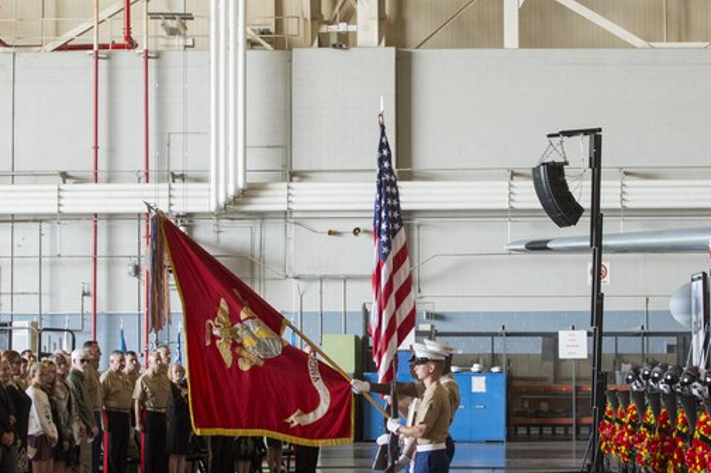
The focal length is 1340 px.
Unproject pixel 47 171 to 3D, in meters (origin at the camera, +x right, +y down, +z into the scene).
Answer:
(-5.94, -1.26, 26.10)

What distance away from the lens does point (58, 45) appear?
87.8ft

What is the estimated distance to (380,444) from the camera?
401 inches

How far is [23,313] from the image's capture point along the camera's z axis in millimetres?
25841

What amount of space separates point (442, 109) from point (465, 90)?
1.85 ft

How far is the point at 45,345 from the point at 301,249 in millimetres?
5240

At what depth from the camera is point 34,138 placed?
2621 centimetres

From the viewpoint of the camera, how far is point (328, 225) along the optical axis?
25.8 m

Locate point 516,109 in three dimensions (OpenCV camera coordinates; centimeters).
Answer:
(311, -247, 2595)

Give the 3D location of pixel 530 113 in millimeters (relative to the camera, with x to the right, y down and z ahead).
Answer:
(3390, -2392, 25957)

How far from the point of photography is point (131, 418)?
16.4 meters

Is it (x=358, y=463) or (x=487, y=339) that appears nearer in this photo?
(x=358, y=463)

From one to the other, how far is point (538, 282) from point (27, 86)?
10549 millimetres

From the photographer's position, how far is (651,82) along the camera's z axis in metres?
25.8

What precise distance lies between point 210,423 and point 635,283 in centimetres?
1644

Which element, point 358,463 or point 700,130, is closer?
point 358,463

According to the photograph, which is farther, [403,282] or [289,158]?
[289,158]

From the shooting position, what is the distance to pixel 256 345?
11.0 meters

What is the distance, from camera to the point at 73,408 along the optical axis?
14.0 meters

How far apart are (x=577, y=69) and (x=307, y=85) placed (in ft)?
17.2

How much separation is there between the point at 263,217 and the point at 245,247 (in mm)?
676

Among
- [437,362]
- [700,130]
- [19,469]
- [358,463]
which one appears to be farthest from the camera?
[700,130]

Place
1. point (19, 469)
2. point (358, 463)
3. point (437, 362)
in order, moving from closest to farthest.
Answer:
point (437, 362) < point (19, 469) < point (358, 463)
